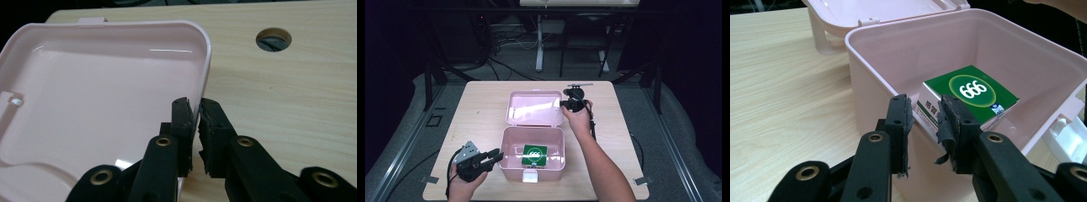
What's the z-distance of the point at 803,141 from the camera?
Roughly 0.218 meters.
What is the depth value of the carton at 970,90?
Roughly 0.204 meters.
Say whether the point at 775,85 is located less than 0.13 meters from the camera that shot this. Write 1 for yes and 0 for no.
0
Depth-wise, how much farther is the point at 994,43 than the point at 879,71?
Roughly 0.050 meters.
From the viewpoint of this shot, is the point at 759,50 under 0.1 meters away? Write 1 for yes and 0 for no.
0
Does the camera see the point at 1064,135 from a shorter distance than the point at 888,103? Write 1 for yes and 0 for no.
0
